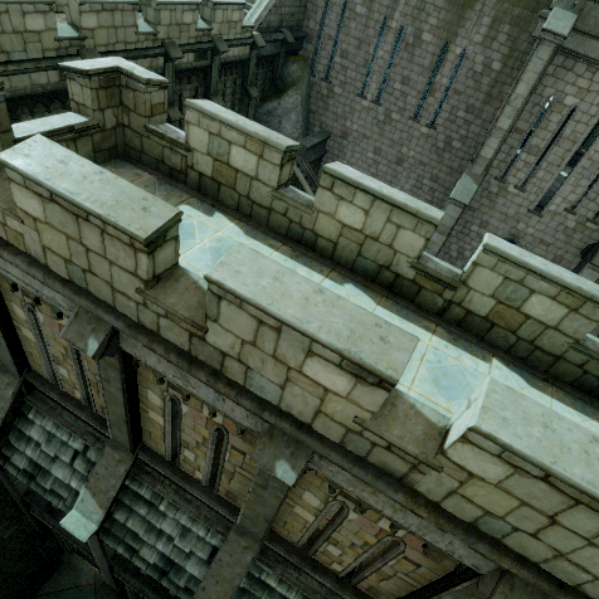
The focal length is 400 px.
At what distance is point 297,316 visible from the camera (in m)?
4.05

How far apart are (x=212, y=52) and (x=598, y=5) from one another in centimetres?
1403

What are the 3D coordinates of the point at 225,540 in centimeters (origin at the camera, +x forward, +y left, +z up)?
(760, 147, -483)

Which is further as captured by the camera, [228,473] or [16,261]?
[228,473]

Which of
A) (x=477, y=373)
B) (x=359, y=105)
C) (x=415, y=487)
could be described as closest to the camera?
(x=415, y=487)

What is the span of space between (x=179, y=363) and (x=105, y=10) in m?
12.5

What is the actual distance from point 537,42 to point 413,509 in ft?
59.7

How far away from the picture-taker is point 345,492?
223 inches

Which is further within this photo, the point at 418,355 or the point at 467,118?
the point at 467,118

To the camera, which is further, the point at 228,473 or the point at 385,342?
the point at 228,473

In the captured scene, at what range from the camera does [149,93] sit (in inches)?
308

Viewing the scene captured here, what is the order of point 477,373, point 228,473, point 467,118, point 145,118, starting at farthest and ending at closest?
1. point 467,118
2. point 145,118
3. point 228,473
4. point 477,373

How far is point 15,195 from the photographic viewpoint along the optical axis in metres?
5.20

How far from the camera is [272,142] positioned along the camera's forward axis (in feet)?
23.0

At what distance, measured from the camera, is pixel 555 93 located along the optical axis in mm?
16652

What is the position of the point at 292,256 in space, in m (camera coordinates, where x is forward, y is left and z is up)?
(7.52, 0.12, 0.76)

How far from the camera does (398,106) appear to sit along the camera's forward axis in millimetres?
22764

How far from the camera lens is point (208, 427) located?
653 centimetres

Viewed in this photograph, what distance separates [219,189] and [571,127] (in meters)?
16.0

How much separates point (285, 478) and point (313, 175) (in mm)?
20738

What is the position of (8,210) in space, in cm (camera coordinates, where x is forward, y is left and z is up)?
(547, 383, 113)

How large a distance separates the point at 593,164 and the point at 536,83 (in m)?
4.05

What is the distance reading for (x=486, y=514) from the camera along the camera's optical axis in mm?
4122
